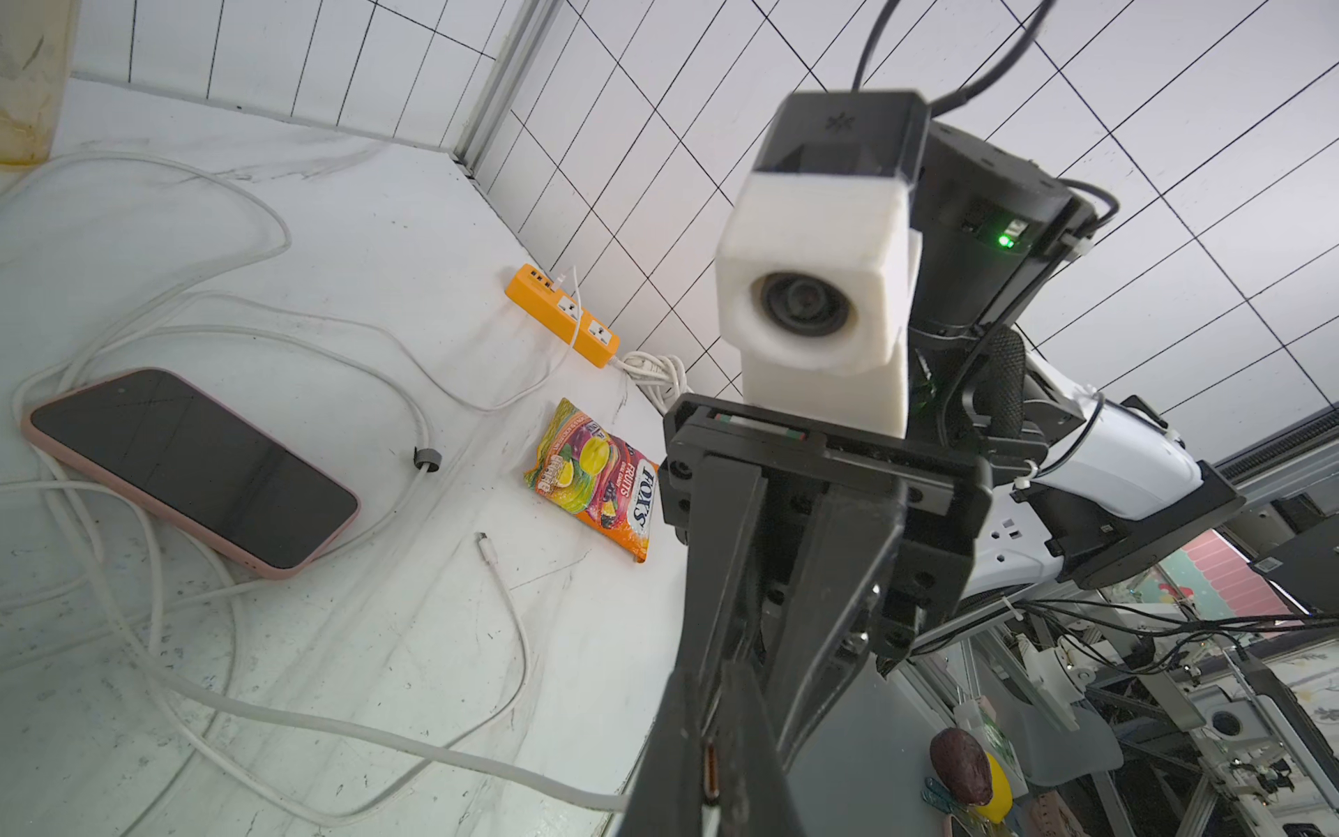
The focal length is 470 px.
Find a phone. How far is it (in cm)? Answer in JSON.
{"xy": [141, 431], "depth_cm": 27.2}
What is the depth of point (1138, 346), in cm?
56.8
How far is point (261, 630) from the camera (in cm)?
27.2
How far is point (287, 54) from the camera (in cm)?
49.8
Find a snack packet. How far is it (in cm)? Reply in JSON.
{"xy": [593, 472], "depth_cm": 49.5}
